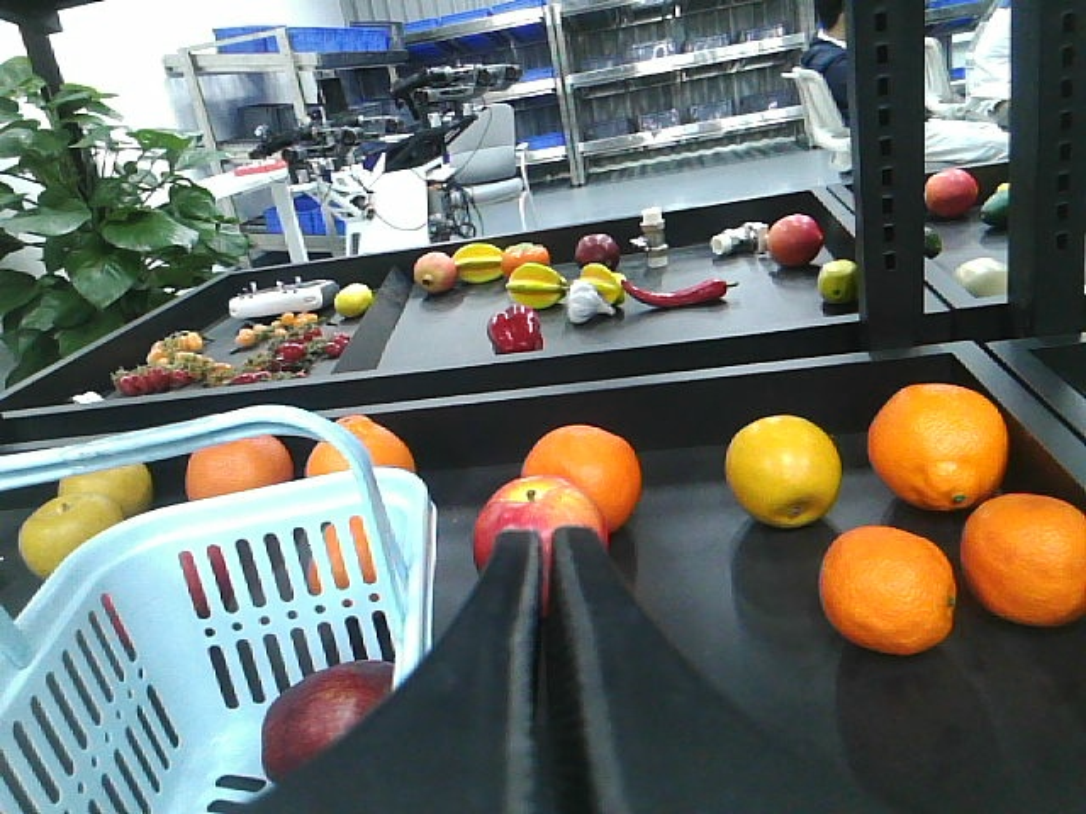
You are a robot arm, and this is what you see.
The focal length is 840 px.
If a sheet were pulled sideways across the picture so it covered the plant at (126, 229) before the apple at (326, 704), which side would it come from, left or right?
left
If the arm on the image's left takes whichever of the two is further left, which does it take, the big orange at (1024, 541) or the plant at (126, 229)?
the plant
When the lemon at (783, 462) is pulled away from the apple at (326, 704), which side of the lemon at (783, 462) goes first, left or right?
right
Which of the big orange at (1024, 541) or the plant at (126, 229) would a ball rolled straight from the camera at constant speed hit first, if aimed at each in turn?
the big orange
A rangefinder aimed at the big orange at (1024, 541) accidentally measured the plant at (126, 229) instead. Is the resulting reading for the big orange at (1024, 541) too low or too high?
too high
